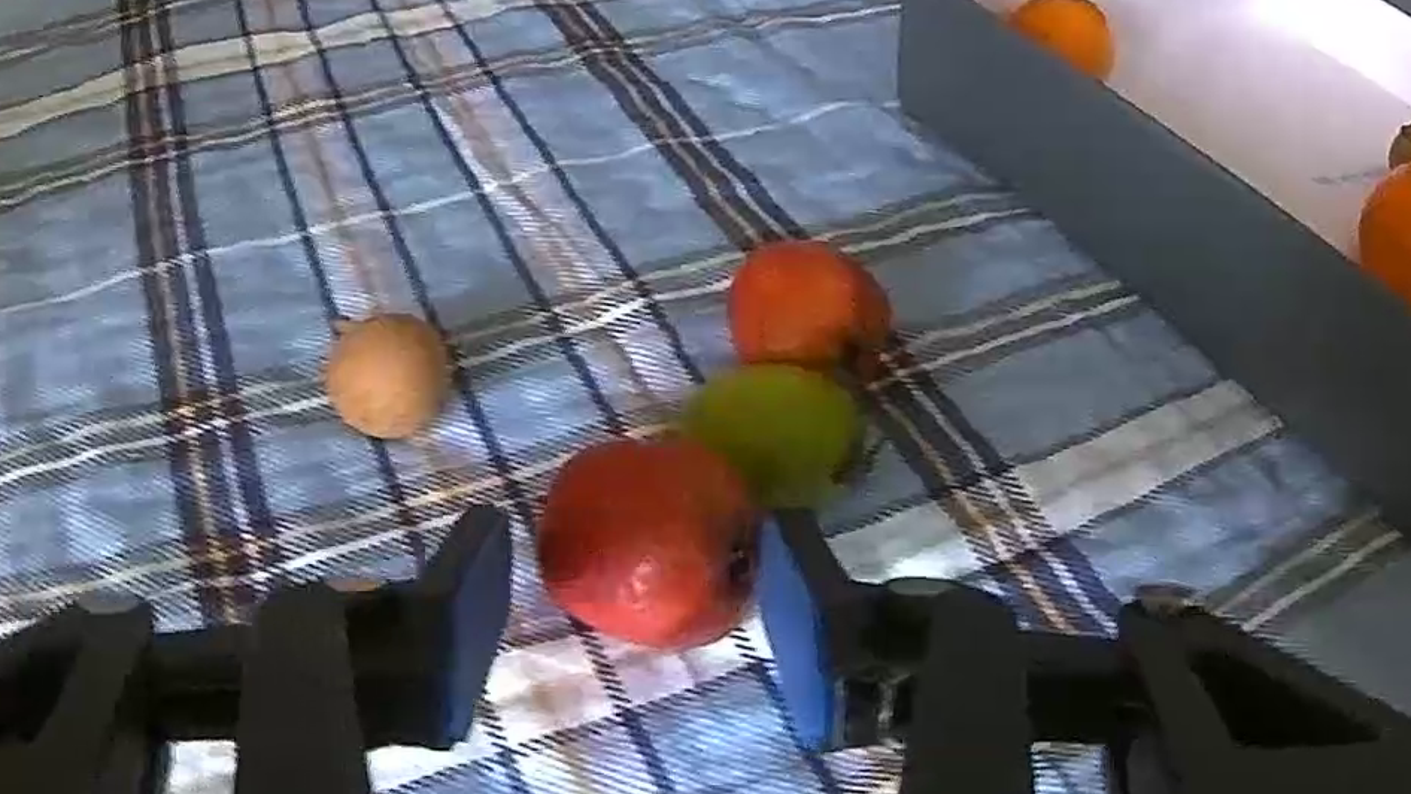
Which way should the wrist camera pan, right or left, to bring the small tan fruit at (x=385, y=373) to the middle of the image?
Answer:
left
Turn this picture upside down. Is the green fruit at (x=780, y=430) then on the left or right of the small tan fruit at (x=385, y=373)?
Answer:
left
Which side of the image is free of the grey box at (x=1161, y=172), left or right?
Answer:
left
